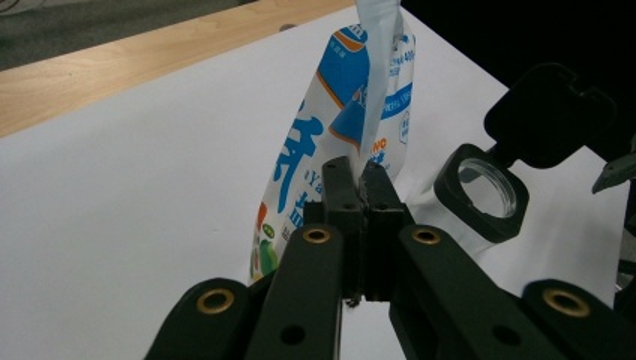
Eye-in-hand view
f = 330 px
(1) How far is the point at (x=240, y=183) from where the picture was taken in inches? Just the number.
Solution: 11.4
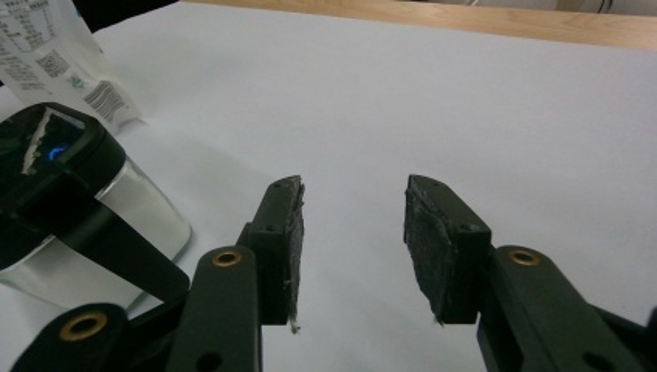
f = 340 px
(2) How far is the point at (x=285, y=140) from where the picture was taken in inches? Just the number.
Solution: 9.8
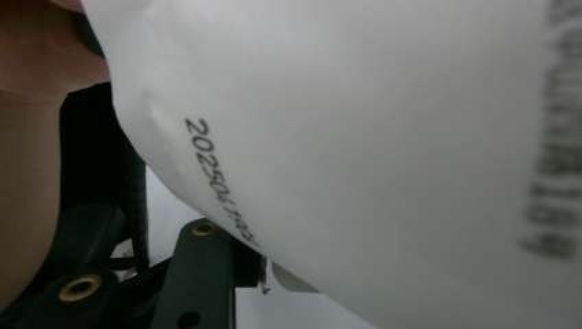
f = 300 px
(3) How far is the point at (x=184, y=313) from where the picture was taken in inches? Just the number.
Solution: 2.5
